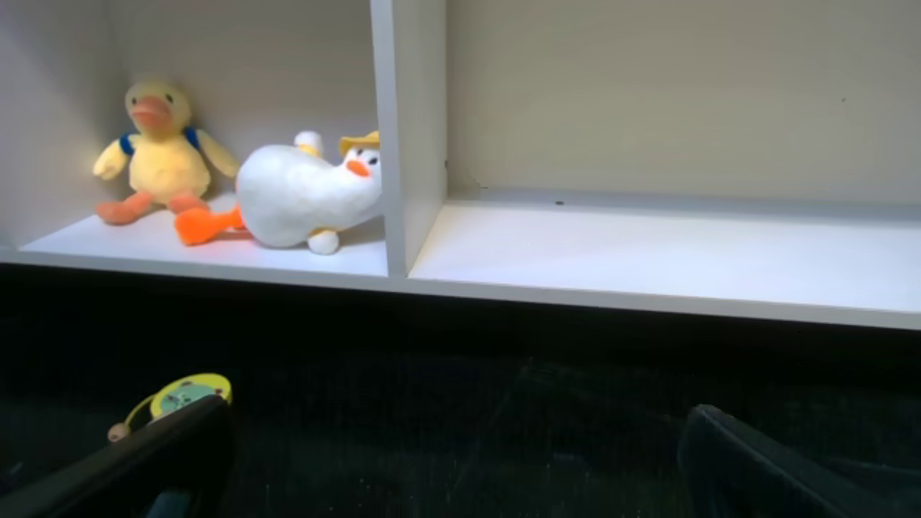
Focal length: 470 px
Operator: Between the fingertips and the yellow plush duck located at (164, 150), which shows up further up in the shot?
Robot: the yellow plush duck located at (164, 150)
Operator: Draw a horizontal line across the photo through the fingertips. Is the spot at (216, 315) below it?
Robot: no
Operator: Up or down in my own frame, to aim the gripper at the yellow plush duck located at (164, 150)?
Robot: down
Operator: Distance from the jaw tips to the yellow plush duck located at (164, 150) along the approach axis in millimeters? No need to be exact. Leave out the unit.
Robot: 336
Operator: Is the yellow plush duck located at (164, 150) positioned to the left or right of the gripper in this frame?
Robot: left
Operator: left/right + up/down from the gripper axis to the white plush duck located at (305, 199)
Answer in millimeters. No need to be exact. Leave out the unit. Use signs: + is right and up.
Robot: -113, -45
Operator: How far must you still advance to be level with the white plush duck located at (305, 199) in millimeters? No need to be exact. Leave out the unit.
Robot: 242
